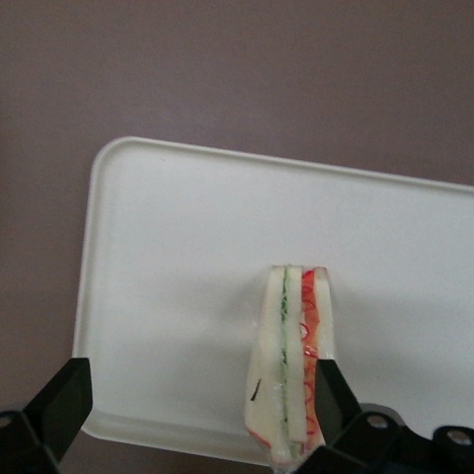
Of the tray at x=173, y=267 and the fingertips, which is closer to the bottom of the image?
the fingertips
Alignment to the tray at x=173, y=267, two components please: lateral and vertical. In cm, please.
left 4.0, up 0.2
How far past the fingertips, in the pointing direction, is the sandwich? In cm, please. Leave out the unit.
12.0
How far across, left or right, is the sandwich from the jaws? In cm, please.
right 5.9
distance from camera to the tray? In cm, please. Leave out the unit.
33.4
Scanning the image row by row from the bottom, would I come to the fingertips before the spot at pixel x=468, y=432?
no
